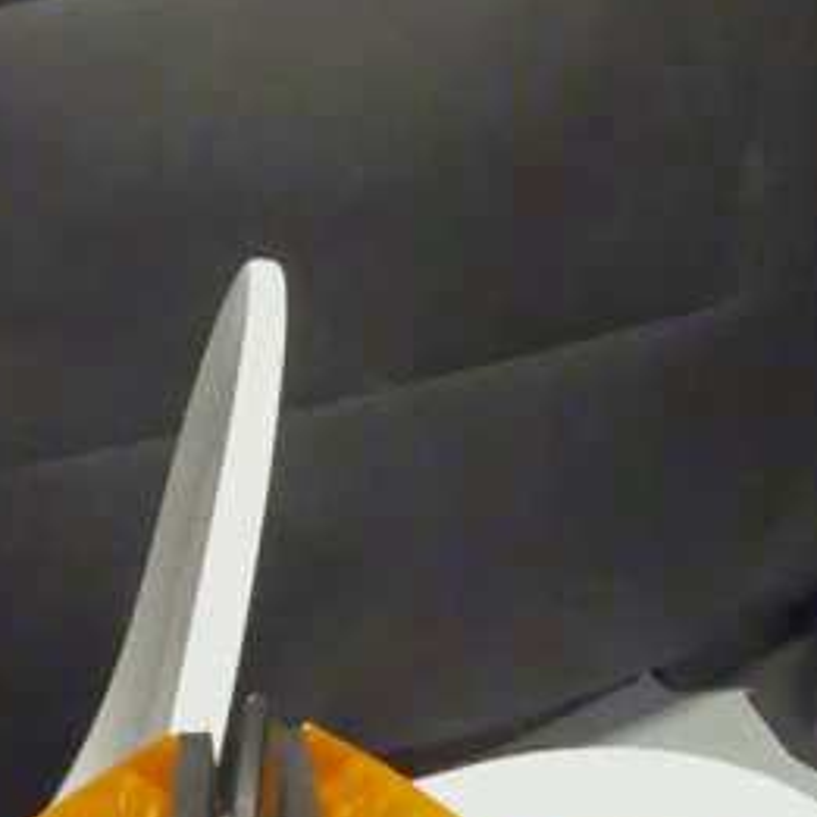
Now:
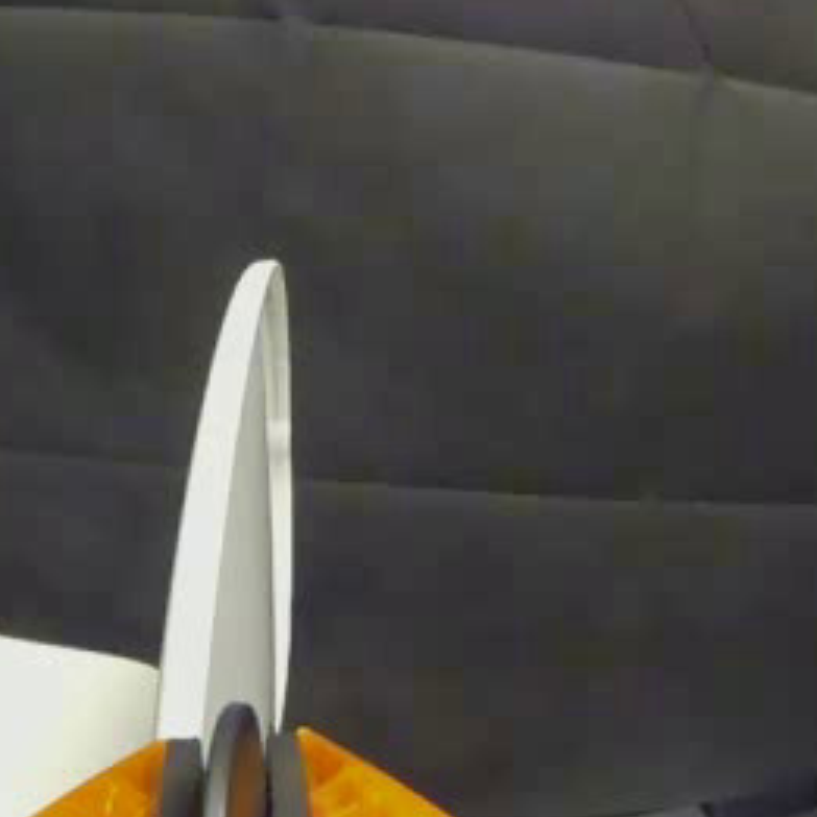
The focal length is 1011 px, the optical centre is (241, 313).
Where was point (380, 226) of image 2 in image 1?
[11, 202]
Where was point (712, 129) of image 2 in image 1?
[311, 7]
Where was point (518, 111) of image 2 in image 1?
[100, 51]
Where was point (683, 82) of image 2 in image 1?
out of view
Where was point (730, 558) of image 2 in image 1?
[537, 424]
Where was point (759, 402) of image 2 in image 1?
[487, 260]
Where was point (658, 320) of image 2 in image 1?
[336, 210]
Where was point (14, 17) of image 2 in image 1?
out of view
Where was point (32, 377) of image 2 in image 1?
out of view
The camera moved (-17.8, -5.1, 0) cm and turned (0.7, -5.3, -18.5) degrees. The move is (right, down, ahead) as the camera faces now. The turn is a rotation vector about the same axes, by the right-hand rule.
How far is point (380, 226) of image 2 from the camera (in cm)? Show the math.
Same point in image 1: (11, 202)
Lens distortion: too large to triangulate
Estimated depth ≈ 79.2 cm
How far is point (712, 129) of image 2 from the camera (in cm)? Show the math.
Same point in image 1: (311, 7)
Lens distortion: too large to triangulate
Estimated depth ≈ 75.0 cm
